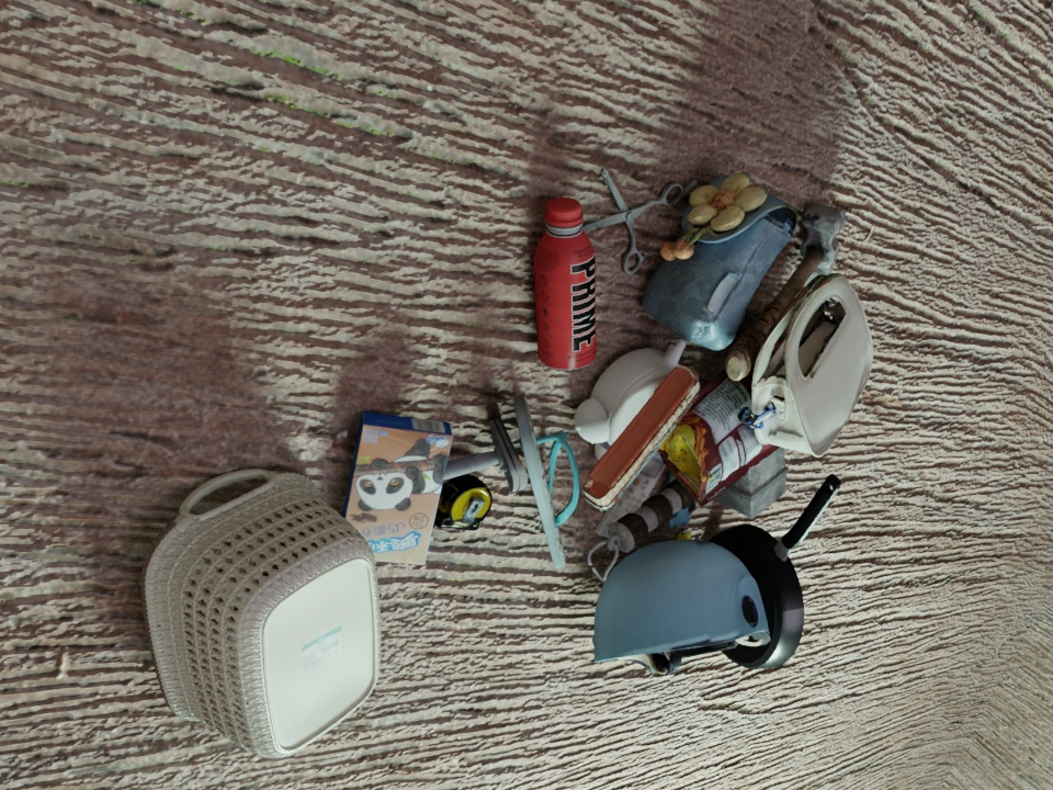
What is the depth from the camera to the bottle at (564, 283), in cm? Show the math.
Edges: (564, 197), (563, 369)
True size across the line of sight ~ 17.6 cm
Size in the image = sqrt((564 - 563)**2 + (369 - 197)**2) = 172 px
Focal length ~ 1010 px
Depth = focal length * true size / size in the image = 1010 * 17.6 / 172 = 103.3 cm
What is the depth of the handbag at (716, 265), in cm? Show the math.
Edges: (773, 194), (688, 342)
True size across the line of sight ~ 19.0 cm
Size in the image = sqrt((773 - 688)**2 + (342 - 194)**2) = 171 px
Depth = focal length * true size / size in the image = 1010 * 19.0 / 171 = 112.2 cm
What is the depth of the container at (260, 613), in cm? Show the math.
Edges: (260, 469), (260, 756)
True size across the line of sight ~ 26.1 cm
Size in the image = 756 - 469 = 287 px
Depth = focal length * true size / size in the image = 1010 * 26.1 / 287 = 91.9 cm
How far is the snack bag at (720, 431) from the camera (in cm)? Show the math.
Edges: (662, 457), (749, 391)
True size across the line of sight ~ 13.1 cm
Size in the image = sqrt((749 - 662)**2 + (457 - 391)**2) = 109 px
Depth = focal length * true size / size in the image = 1010 * 13.1 / 109 = 121.4 cm
